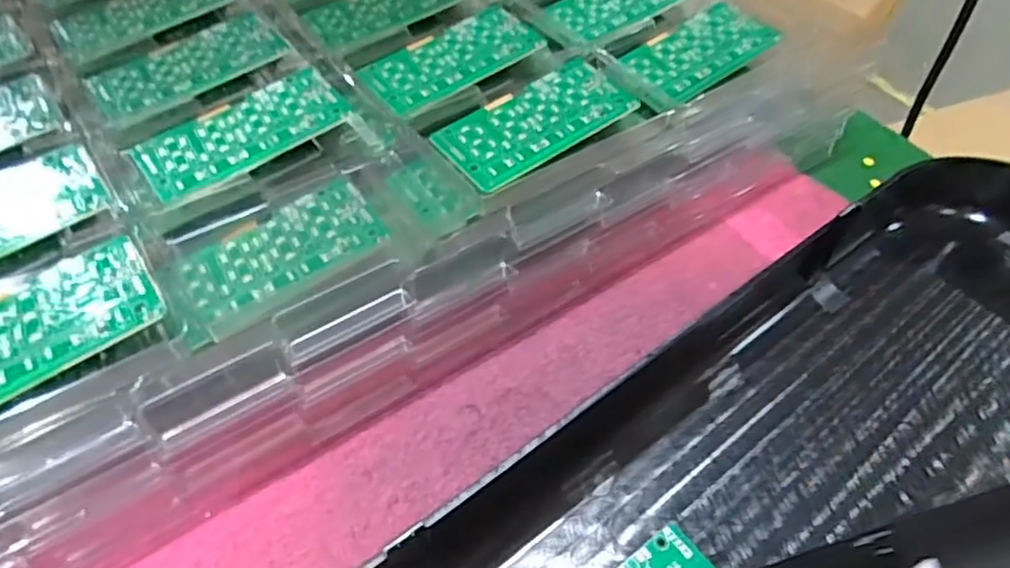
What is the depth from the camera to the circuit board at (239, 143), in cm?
31.5
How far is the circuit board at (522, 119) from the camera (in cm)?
32.6
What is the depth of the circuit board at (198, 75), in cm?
35.0
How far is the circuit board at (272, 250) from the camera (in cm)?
28.7
